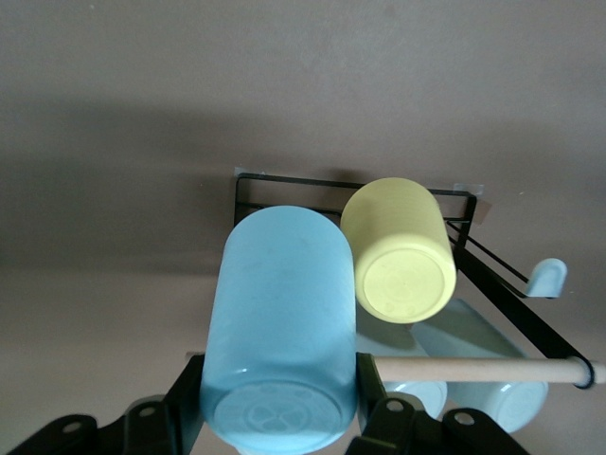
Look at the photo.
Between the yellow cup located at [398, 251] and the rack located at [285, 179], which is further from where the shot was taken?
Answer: The rack is deeper.
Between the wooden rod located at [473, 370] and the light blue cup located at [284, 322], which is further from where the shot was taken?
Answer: The wooden rod is deeper.
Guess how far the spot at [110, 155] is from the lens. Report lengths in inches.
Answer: About 12.3 in.
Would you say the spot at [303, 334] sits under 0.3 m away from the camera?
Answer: Yes.
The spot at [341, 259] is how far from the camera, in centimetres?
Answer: About 17.6 cm.
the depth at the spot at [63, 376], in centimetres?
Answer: Its depth is about 39.4 cm.
